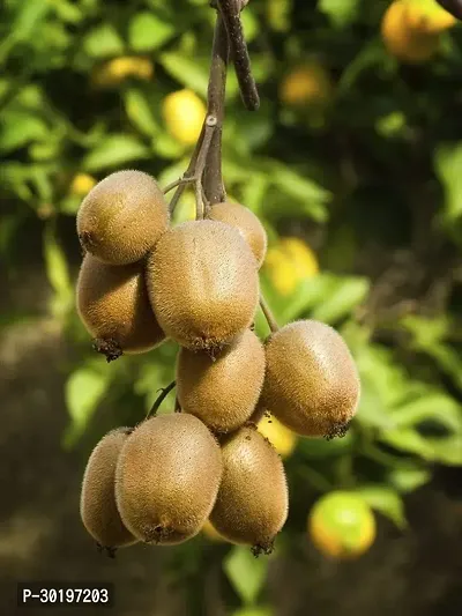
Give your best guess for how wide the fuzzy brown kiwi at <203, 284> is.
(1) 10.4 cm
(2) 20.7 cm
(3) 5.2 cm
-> (3) 5.2 cm
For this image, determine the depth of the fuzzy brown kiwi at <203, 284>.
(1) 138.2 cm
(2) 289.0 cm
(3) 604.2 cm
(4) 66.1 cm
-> (4) 66.1 cm
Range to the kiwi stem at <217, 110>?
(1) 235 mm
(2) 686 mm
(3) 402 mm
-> (2) 686 mm
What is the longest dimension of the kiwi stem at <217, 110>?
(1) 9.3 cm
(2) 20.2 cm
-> (1) 9.3 cm
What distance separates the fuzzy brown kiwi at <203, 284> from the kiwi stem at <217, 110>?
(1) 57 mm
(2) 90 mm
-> (2) 90 mm
